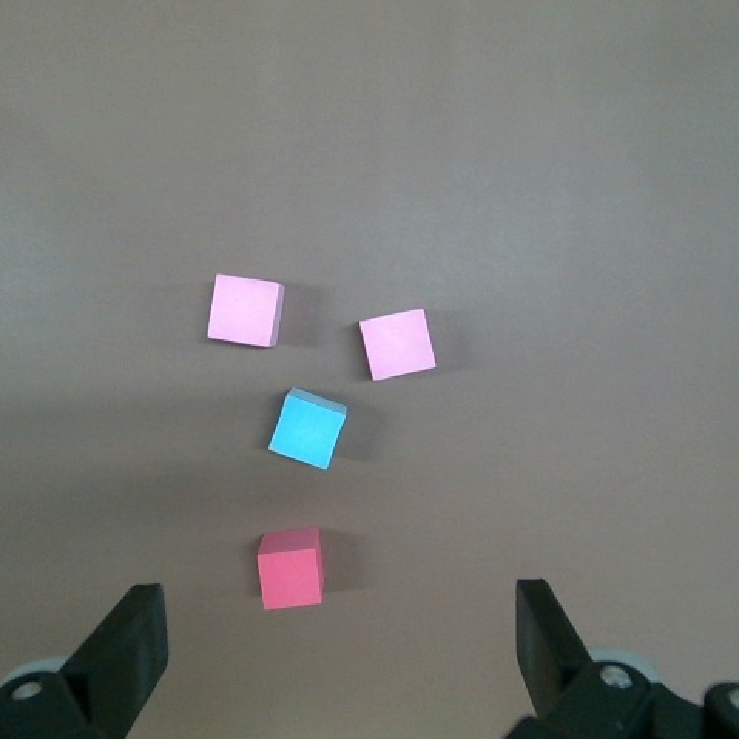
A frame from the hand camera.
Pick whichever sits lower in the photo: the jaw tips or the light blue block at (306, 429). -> the jaw tips
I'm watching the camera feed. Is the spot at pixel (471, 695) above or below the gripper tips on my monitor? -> below
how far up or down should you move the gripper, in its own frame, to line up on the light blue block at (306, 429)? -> down: 4.5 cm
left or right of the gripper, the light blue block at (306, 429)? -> left
